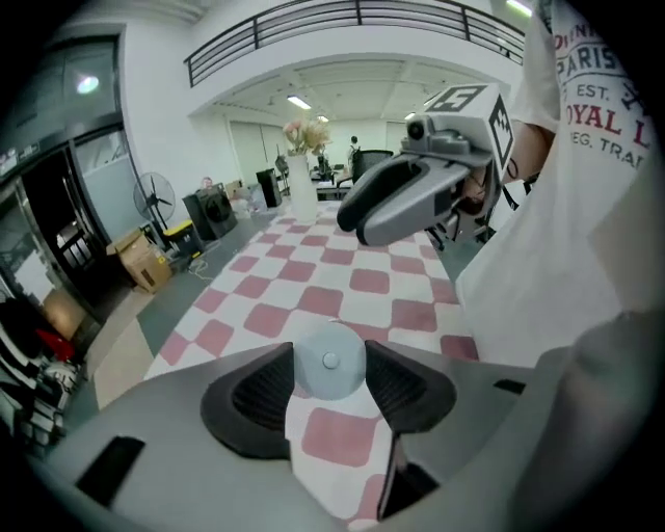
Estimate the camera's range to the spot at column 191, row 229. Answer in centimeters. 181.1 cm
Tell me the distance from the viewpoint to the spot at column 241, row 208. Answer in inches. 118.2 in
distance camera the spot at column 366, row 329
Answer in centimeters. 24.7 cm
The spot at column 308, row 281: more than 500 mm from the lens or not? no
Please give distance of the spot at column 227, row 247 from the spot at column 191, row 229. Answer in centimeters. 59.9 cm
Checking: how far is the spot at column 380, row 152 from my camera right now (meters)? 1.600 m
